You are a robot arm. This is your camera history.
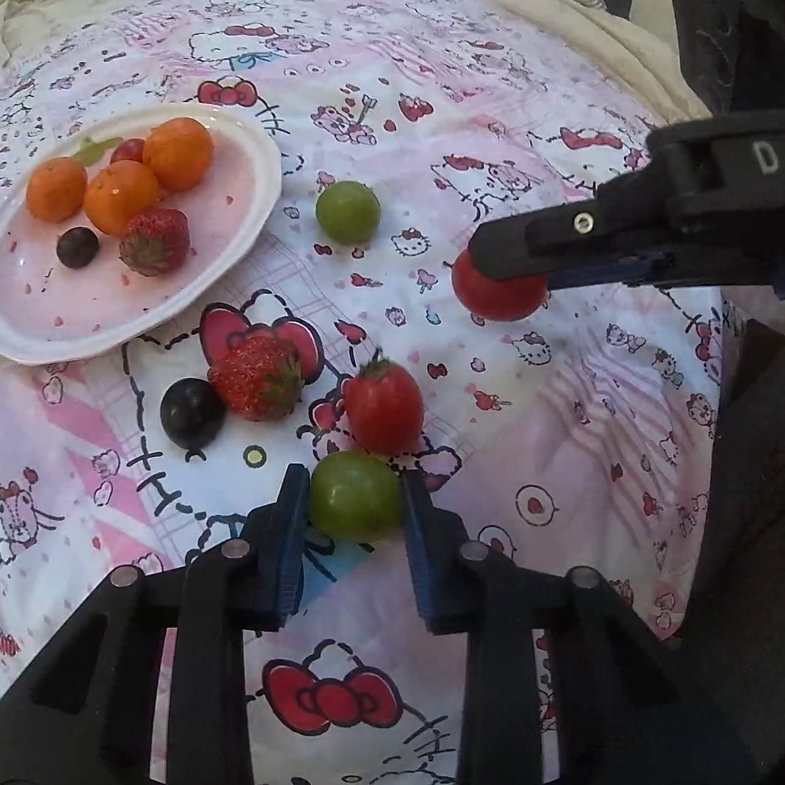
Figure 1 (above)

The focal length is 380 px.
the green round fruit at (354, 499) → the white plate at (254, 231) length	12 centimeters.
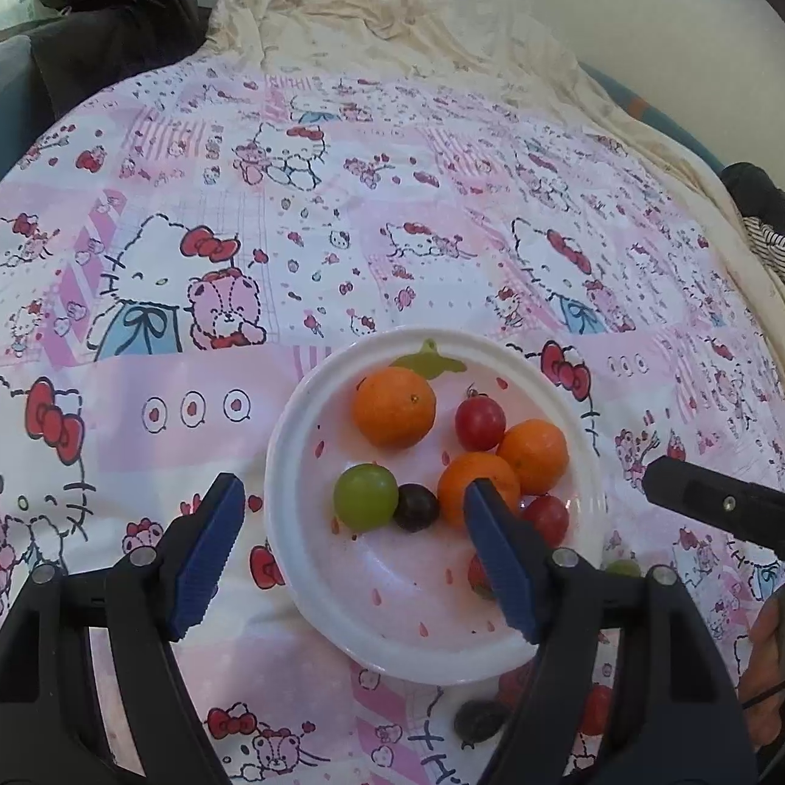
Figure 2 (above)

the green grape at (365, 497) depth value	17 centimeters.
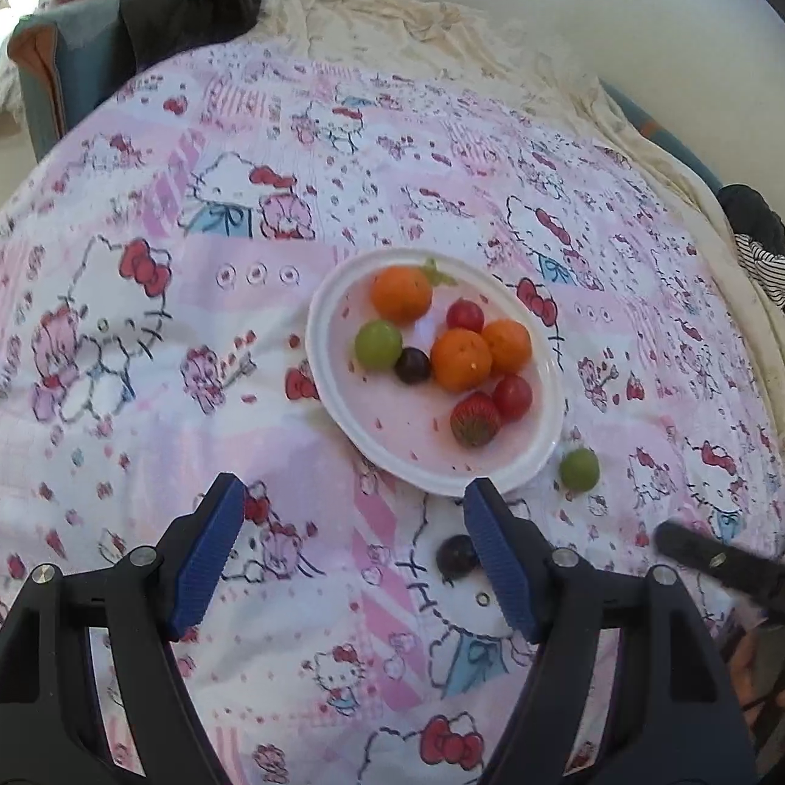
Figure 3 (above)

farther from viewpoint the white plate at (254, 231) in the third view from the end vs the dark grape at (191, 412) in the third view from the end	The white plate.
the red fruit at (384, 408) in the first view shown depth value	12 centimeters.
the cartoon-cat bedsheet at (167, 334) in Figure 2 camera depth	18 centimeters.
